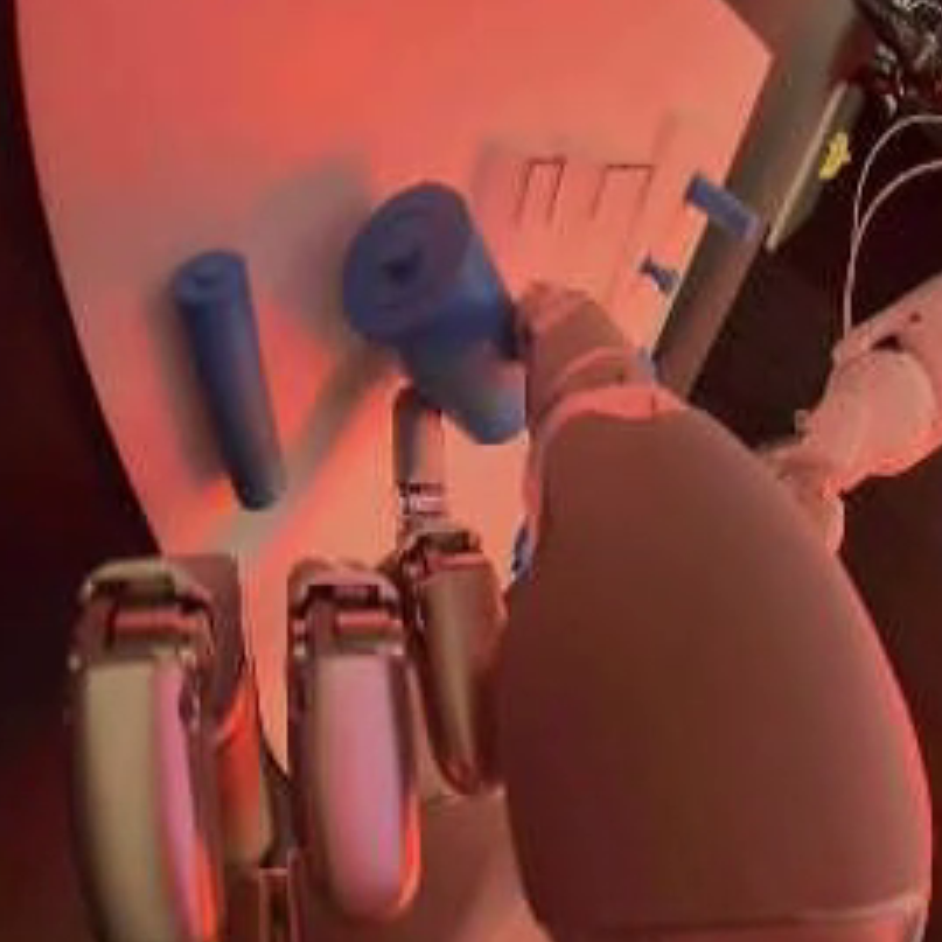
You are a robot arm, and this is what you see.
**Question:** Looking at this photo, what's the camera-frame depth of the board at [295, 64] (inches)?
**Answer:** 2.6 inches

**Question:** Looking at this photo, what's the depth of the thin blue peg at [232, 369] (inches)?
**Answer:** 3.0 inches

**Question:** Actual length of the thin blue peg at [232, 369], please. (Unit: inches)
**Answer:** 1.9 inches

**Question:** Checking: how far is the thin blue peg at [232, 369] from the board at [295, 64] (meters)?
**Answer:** 0.049 meters

